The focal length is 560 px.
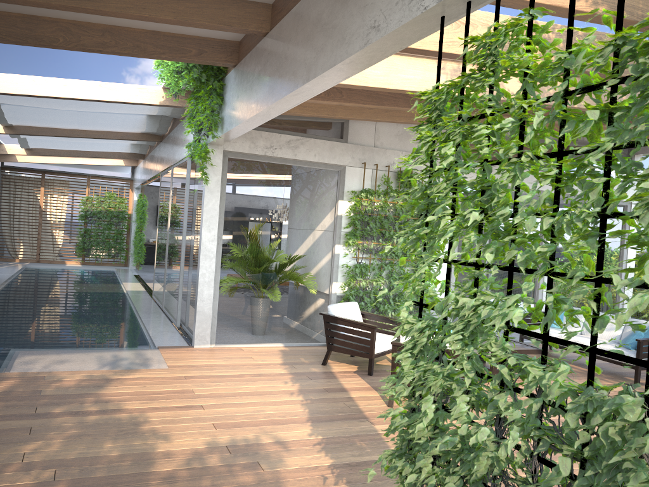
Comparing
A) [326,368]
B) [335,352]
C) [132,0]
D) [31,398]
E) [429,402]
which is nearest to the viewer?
[429,402]

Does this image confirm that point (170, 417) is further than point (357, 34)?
Yes

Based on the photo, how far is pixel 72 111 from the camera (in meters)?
10.2

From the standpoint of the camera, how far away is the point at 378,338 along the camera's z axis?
688 cm

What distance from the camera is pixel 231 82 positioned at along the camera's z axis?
250 inches

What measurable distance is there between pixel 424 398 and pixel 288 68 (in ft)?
9.84

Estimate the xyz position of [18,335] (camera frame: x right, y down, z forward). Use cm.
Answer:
(-426, 128, 782)

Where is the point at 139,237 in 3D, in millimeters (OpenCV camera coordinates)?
(-5855, -191, 17811)

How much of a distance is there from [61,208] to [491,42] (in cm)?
1977

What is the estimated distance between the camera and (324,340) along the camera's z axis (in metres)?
8.26

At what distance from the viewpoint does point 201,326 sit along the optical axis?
749 cm

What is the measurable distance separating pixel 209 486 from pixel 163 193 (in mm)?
8836

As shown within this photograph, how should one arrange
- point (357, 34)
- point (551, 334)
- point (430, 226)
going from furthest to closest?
point (551, 334), point (357, 34), point (430, 226)

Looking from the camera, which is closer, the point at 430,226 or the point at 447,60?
the point at 430,226

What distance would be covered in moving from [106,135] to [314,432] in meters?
9.53

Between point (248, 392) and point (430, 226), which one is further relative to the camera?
point (248, 392)

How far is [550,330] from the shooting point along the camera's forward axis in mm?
8617

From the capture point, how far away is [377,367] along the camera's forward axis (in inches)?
279

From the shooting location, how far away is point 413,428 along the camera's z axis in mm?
2483

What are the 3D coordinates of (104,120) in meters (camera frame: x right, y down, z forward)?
(-4.18, -2.35, 10.69)

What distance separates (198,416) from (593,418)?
3.77 m

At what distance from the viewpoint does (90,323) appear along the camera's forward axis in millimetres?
9088

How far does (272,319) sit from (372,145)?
9.68 feet
